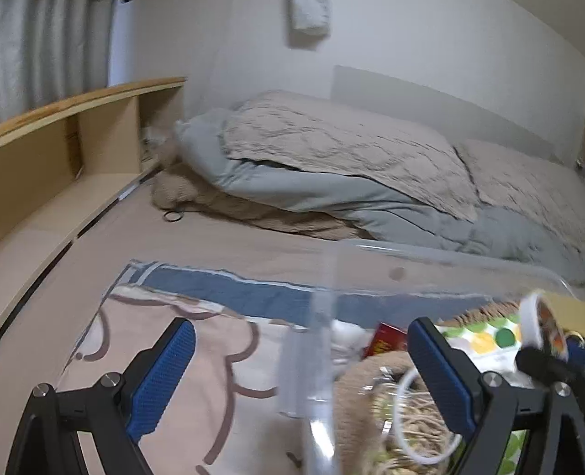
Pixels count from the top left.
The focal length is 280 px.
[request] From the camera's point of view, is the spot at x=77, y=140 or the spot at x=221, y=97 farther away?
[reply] the spot at x=221, y=97
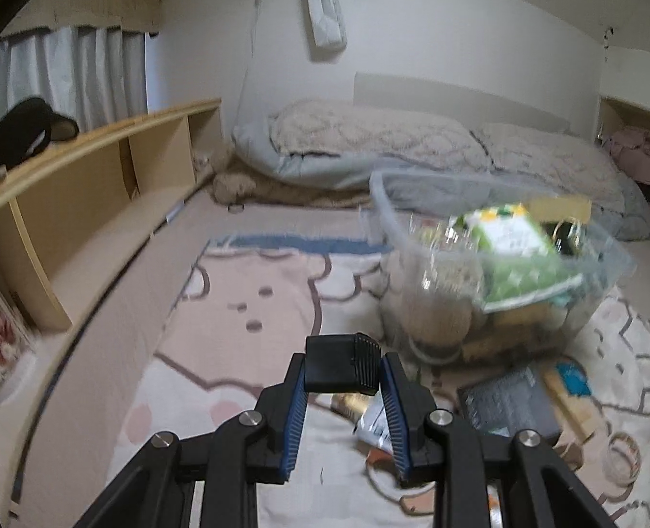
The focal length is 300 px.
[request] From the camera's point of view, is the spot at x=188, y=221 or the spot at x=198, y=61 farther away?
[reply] the spot at x=198, y=61
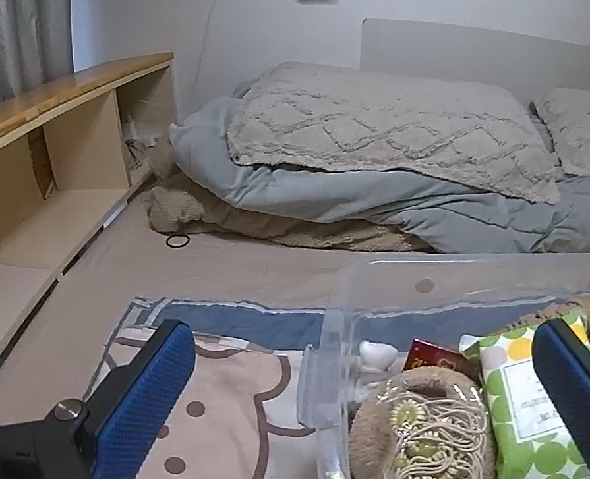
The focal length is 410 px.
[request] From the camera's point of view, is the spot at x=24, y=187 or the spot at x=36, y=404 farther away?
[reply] the spot at x=24, y=187
